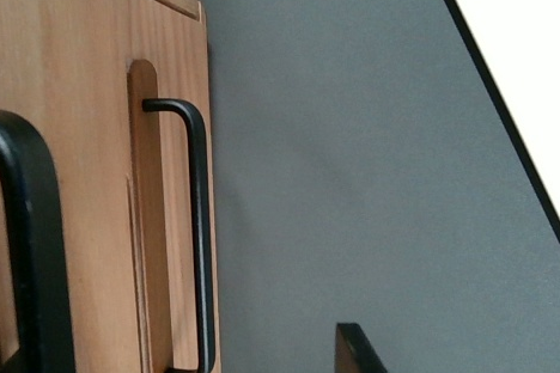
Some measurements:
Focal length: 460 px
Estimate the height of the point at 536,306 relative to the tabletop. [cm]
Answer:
0.0
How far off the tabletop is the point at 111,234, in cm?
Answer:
18.2
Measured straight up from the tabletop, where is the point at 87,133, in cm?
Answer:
19.2
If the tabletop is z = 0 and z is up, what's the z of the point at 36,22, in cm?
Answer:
21.7
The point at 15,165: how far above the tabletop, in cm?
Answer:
27.9
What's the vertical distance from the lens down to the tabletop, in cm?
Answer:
35.8
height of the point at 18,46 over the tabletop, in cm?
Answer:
22.8
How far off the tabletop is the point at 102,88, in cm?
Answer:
17.6
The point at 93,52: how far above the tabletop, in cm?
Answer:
17.9
